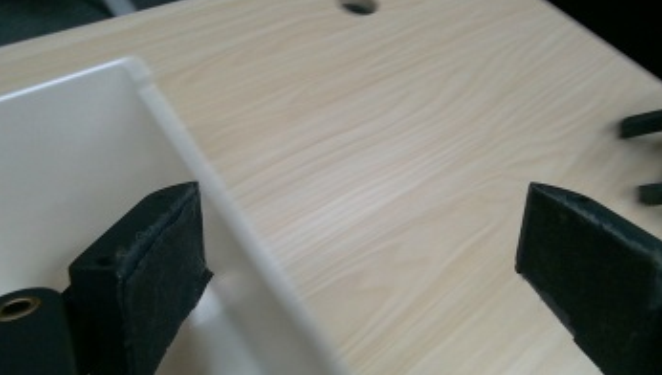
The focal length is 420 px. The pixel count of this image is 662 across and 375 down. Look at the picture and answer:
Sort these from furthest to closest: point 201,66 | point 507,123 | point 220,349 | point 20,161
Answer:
point 507,123 > point 201,66 > point 220,349 > point 20,161

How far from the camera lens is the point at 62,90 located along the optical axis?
0.611 feet

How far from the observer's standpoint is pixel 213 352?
25.7 centimetres

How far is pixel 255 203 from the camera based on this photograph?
0.318 metres

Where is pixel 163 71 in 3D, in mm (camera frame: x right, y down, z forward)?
(-152, -105, 373)

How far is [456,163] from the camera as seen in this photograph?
0.374m

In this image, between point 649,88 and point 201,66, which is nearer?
point 201,66

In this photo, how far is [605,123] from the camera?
441 mm

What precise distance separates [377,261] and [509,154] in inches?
7.07

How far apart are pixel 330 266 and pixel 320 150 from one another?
4.13 inches

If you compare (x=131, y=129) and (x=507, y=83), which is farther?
(x=507, y=83)

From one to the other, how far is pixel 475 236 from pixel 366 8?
11.70 inches

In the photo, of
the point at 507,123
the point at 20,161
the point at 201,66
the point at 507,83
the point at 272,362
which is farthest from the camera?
the point at 507,83

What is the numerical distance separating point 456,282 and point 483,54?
28.1cm

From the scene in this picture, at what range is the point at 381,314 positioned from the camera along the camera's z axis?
289 millimetres

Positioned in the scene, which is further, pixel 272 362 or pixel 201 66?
pixel 201 66

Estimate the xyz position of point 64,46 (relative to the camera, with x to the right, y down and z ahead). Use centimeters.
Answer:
(-24.3, -12.8, 37.0)

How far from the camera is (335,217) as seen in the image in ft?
1.061

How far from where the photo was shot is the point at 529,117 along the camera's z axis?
1.395 feet

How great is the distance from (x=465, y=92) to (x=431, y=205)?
0.151m

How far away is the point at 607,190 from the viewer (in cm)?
38.9

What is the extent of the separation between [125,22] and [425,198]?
0.333 meters

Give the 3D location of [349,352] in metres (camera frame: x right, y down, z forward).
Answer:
(0.012, 0.108, 0.273)
